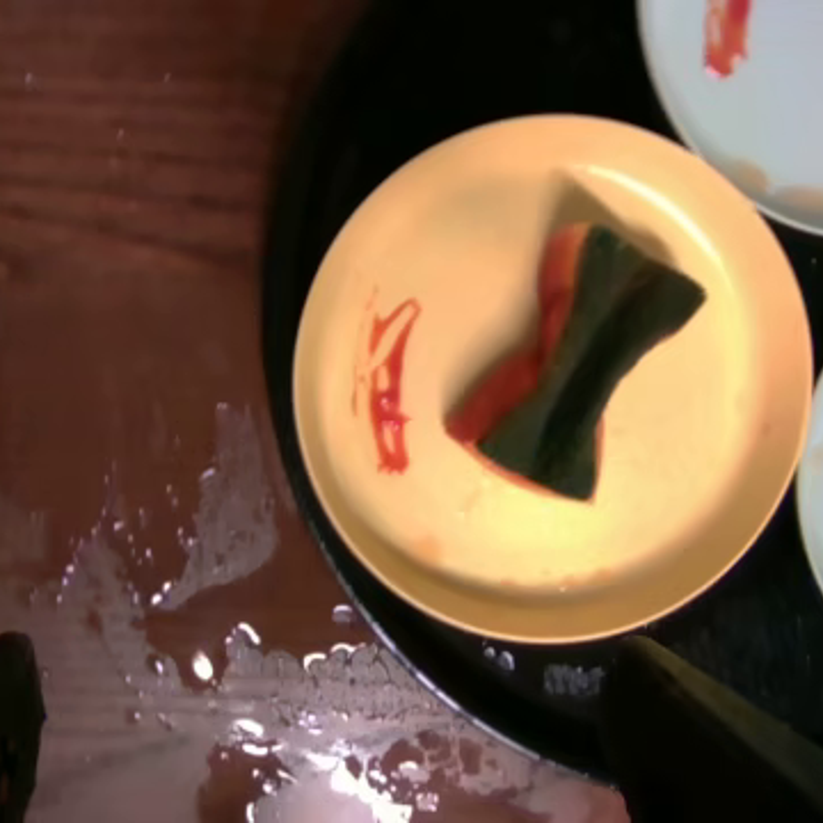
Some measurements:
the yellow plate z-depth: 28 cm
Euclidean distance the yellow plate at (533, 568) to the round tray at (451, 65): 19 cm
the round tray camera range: 27 cm
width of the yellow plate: 18 cm
